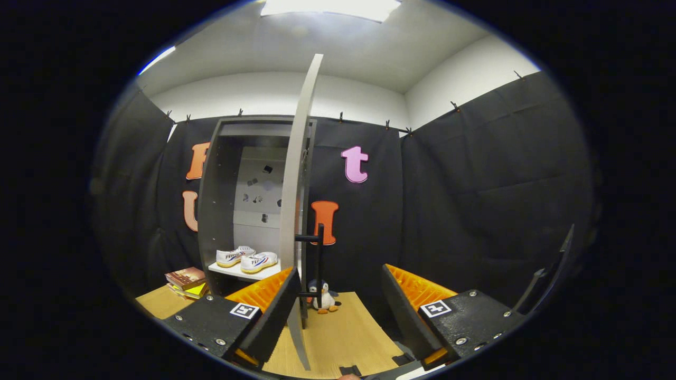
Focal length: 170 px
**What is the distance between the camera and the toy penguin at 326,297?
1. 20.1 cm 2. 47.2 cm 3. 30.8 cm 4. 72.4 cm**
4.

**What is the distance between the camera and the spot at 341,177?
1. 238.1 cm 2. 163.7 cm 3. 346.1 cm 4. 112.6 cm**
4.

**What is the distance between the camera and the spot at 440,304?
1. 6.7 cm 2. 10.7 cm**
1.

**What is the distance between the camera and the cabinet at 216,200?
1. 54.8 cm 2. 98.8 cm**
1.

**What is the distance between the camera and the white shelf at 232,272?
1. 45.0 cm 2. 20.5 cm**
1.

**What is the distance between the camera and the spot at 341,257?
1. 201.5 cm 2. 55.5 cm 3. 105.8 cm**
3.

